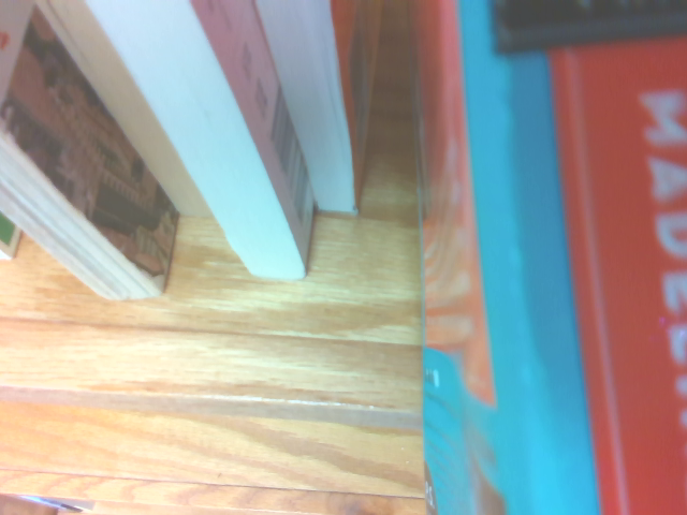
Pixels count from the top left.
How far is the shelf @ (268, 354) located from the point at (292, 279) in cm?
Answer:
approx. 1.6 cm
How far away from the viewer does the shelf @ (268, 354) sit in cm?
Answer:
approx. 13.3 cm
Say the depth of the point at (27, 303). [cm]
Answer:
approx. 13.5 cm
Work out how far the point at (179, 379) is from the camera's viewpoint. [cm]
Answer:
approx. 13.1 cm
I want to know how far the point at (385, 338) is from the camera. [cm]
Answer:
approx. 13.4 cm
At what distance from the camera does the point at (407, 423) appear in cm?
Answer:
approx. 13.4 cm
